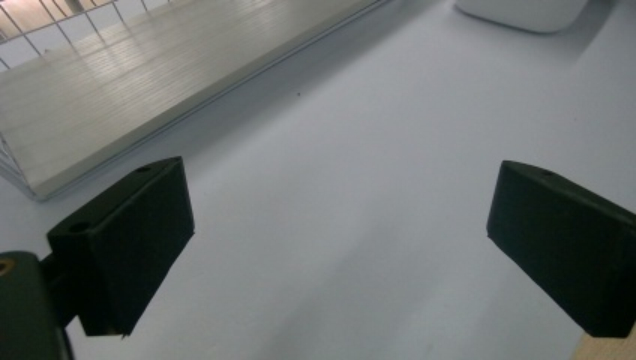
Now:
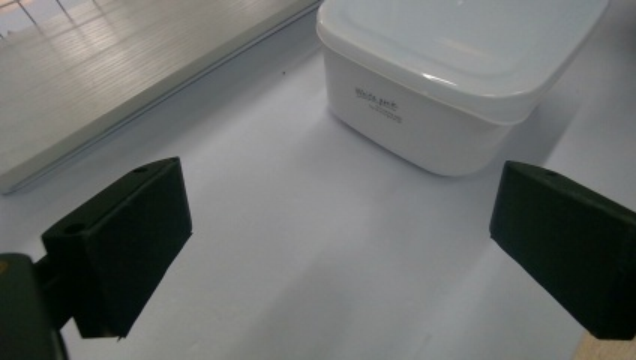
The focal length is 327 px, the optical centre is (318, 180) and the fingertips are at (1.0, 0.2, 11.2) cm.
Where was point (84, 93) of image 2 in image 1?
[115, 110]
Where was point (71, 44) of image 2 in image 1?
[102, 63]
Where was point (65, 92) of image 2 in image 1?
[97, 108]
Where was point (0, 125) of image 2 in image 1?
[38, 137]
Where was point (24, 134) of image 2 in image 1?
[60, 146]
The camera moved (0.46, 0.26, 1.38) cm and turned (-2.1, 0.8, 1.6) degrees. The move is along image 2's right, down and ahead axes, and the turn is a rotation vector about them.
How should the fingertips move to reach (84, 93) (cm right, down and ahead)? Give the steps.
Match in image 1: (115, 110)
Lens distortion: small
Corrected for the turn = (115, 110) rotated by (2.1, -0.8, -1.6) degrees = (105, 103)
Disparity in x = 105 - 84 = 21 px
Pixels from centre = 105 - 318 = -213 px
Depth = (focal length · move right - pixels from centre · move ahead) / disparity = (327 · 0.46 - (-213) · 1.38) / 21 = (150.42 - (-293.94)) / 21 = 444.36 / 21 = 21.2 cm
Right of the camera ≈ -15.4 cm
Down from the camera ≈ -5.7 cm
From the fingertips = (right, down, depth) - fingertips = (-15.4, -5.7, 21.2) - (1.0, 0.2, 11.2) = (-16.4, -5.9, 10.0) cm
Would the fingertips close on that exact spot? no
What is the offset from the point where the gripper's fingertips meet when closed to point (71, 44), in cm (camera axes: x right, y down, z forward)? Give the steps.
Match in image 1: (102, 63)
Lens distortion: small
Corrected for the turn = (102, 63) rotated by (2.1, -0.8, -1.6) degrees = (89, 54)
Disparity in x = 89 - 71 = 18 px
Pixels from centre = 89 - 318 = -229 px
Depth = (focal length · move right - pixels from centre · move ahead) / disparity = (327 · 0.46 - (-229) · 1.38) / 18 = (150.42 - (-316.02)) / 18 = 466.44 / 18 = 25.9 cm
Right of the camera ≈ -19.8 cm
Down from the camera ≈ -10.9 cm
From the fingertips = (right, down, depth) - fingertips = (-19.8, -10.9, 25.9) - (1.0, 0.2, 11.2) = (-20.8, -11.1, 14.7) cm
Would the fingertips close on that exact spot? no
